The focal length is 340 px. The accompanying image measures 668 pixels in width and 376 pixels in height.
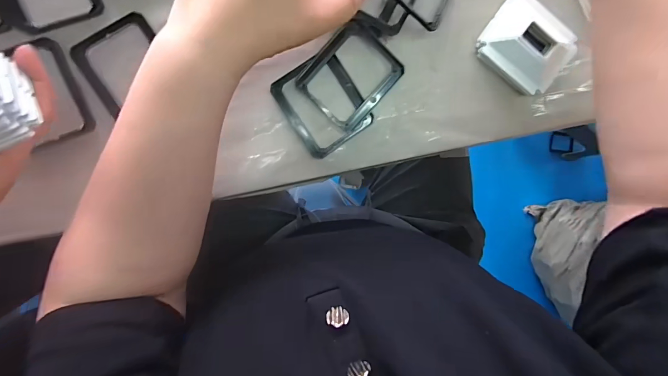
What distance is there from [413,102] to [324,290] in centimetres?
19.4

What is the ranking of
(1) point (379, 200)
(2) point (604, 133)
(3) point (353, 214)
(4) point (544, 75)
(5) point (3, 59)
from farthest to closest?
(1) point (379, 200)
(3) point (353, 214)
(4) point (544, 75)
(2) point (604, 133)
(5) point (3, 59)

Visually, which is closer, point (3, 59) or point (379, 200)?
point (3, 59)

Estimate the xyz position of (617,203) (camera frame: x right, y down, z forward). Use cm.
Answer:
(22.3, 1.2, 27.0)

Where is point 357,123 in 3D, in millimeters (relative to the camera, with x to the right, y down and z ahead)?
(22, -61, 321)

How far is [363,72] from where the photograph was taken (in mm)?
315

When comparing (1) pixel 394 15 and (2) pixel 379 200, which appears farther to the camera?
(2) pixel 379 200

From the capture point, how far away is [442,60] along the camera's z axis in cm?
32.6

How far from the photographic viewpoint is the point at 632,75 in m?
0.24

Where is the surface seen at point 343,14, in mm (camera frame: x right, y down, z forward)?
(6, -109, 216)

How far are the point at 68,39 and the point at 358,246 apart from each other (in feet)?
0.97

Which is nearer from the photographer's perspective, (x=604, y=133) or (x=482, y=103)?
(x=604, y=133)

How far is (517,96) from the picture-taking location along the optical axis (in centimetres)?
34.0

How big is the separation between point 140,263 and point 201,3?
16.1 centimetres

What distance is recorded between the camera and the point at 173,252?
23.5cm

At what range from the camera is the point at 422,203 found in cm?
49.8

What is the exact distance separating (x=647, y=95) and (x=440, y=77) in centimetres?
15.2

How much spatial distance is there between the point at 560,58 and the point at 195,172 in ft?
1.10

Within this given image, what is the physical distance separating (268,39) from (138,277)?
0.562ft

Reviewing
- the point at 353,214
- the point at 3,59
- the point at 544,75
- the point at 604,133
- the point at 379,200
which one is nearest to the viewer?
the point at 3,59

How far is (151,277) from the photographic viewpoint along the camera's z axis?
0.23m

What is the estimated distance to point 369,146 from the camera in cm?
32.7

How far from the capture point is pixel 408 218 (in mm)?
484
